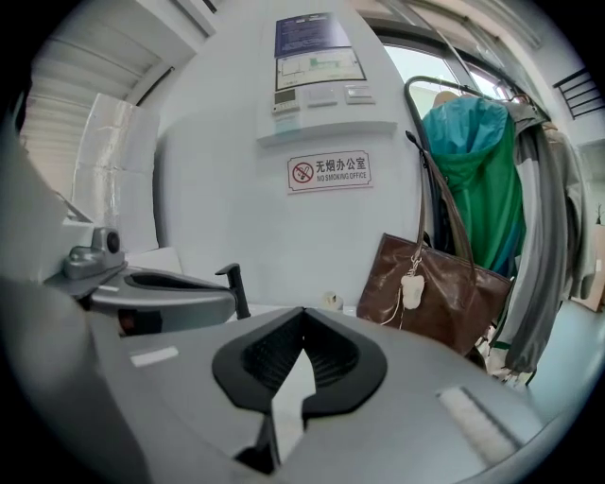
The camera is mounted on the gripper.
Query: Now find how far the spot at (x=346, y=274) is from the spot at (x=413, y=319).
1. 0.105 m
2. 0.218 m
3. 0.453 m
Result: 2.
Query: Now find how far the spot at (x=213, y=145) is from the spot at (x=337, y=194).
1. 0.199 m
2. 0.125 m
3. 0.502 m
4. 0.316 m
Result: 3.
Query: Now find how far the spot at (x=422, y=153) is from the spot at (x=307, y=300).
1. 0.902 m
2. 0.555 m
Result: 2.
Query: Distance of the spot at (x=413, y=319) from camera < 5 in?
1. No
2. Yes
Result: 1.
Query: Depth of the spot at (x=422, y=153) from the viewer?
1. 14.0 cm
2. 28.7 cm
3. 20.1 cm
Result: 2.
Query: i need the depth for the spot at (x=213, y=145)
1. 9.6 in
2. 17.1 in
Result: 2.
